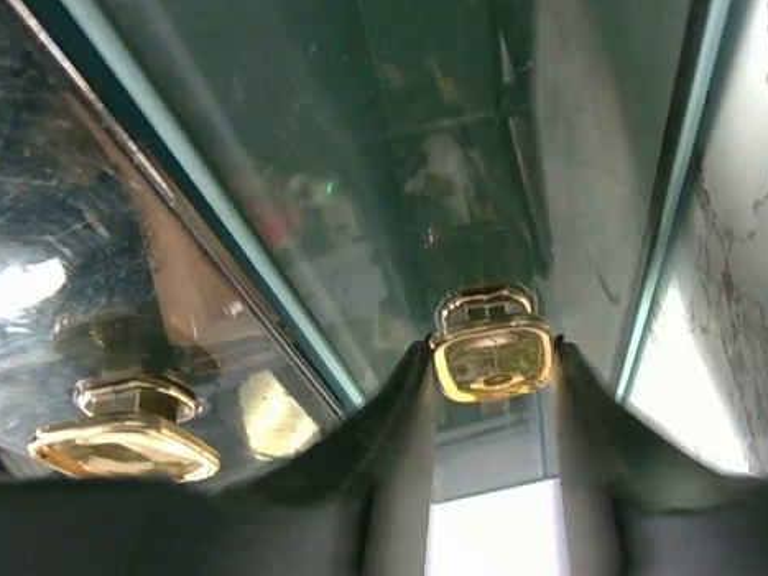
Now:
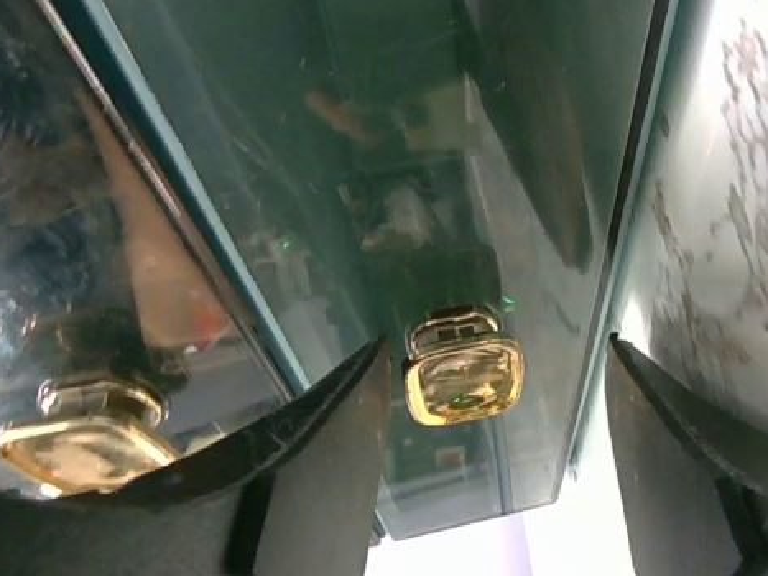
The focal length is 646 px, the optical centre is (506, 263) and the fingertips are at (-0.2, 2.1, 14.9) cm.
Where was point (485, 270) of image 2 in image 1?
[517, 248]
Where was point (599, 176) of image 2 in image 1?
[640, 147]
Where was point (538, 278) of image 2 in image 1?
[581, 243]
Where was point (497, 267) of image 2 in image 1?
[530, 241]
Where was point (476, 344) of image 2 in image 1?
[505, 326]
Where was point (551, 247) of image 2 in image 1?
[593, 214]
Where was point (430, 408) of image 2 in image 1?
[459, 386]
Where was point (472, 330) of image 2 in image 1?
[502, 310]
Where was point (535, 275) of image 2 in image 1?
[579, 239]
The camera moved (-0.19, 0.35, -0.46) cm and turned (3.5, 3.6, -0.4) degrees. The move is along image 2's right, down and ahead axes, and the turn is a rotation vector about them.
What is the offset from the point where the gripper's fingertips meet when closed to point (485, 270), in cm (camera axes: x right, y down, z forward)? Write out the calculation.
In image 1: (517, 248)
Lens distortion: small
Without the rotation = (517, 248) rotated by (-3.5, -3.6, 0.4) degrees = (476, 287)
Disparity in y = 287 - 270 = 17 px
Pixels from centre = 287 - 263 = 24 px
Depth = (focal length · move down - pixels from centre · move ahead) / disparity = (646 · 0.35 - 24 · (-0.46)) / 17 = (226.1 - (-11.04)) / 17 = 237.14 / 17 = 13.9 cm
Right of the camera = (x - centre x) · depth / focal length = (485 - 506) · 13.9 / 646 = -0.5 cm
Down from the camera = (y - centre y) · depth / focal length = (270 - 263) · 13.9 / 646 = 0.2 cm
Offset = (right, down, depth) - fingertips = (-0.5, 0.2, 13.9) - (-0.2, 2.1, 14.9) = (-0.3, -1.9, -1.0) cm
Between the fingers? no
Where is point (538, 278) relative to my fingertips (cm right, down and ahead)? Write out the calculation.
In image 1: (581, 243)
Lens distortion: small
Without the rotation = (581, 243) rotated by (-3.5, -3.6, 0.4) degrees = (540, 283)
Disparity in y = 283 - 278 = 5 px, too small to triangulate
Depth ≈ 15.7 cm
Right of the camera = (x - centre x) · depth / focal length = (538 - 506) · 15.7 / 646 = 0.8 cm
Down from the camera = (y - centre y) · depth / focal length = (278 - 263) · 15.7 / 646 = 0.4 cm
Offset = (right, down, depth) - fingertips = (0.8, 0.4, 15.7) - (-0.2, 2.1, 14.9) = (1.0, -1.7, 0.8) cm
Between the fingers? no
